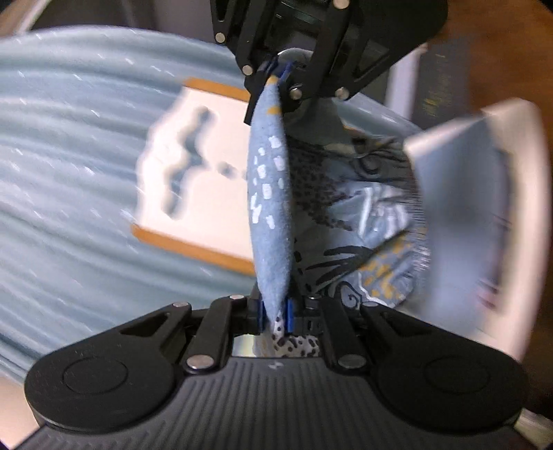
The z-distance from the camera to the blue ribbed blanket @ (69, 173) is fifty-nine centimetres.
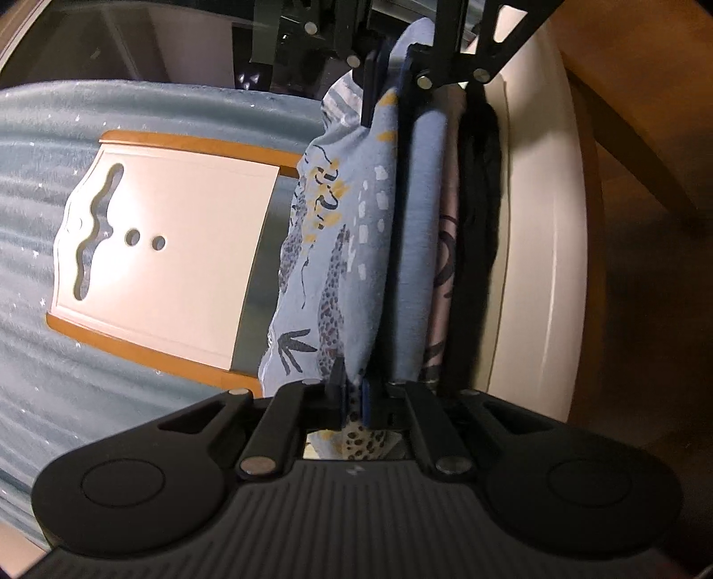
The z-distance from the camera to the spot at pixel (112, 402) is fifty-eight centimetres.
